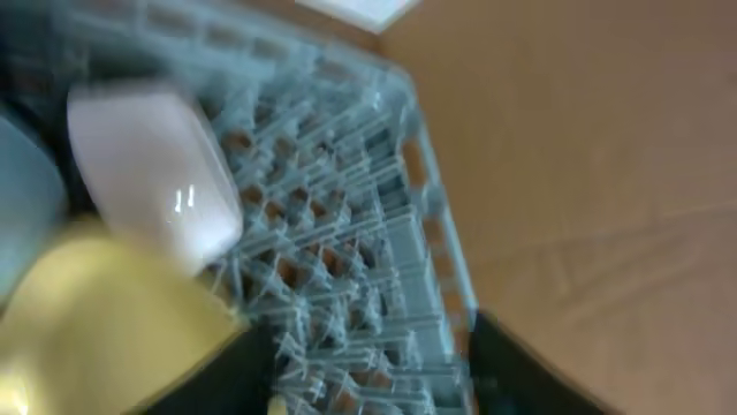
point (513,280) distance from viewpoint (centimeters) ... 50.5
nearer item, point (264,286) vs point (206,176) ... point (206,176)
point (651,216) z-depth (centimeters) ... 39.9
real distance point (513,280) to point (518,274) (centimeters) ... 1.2
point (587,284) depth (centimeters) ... 44.6
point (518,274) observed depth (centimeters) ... 49.8
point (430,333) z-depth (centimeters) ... 41.2
